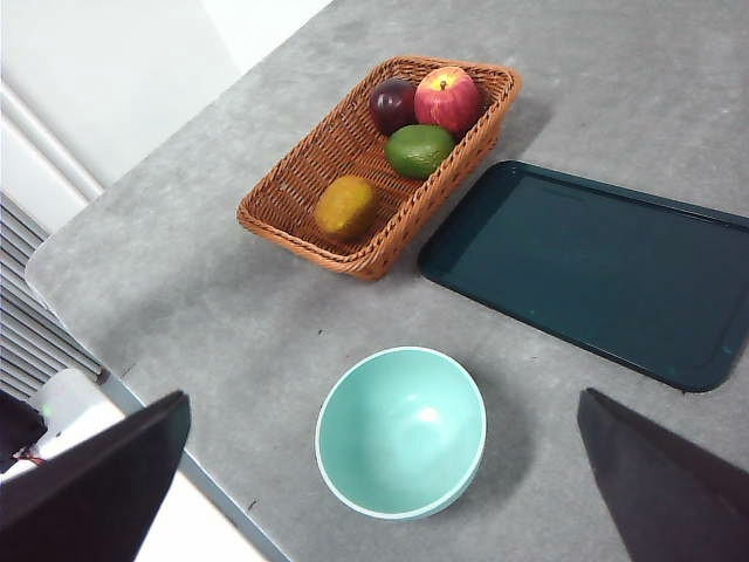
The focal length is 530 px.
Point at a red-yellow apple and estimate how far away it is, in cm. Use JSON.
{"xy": [448, 98], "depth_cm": 53.5}
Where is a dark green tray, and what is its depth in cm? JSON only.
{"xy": [636, 275], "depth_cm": 42.9}
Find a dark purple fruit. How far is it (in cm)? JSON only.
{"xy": [391, 100], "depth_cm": 57.4}
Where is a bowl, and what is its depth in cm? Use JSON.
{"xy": [402, 422], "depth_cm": 40.9}
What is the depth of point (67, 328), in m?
0.614
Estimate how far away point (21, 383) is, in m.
1.480
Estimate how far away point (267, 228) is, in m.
0.517
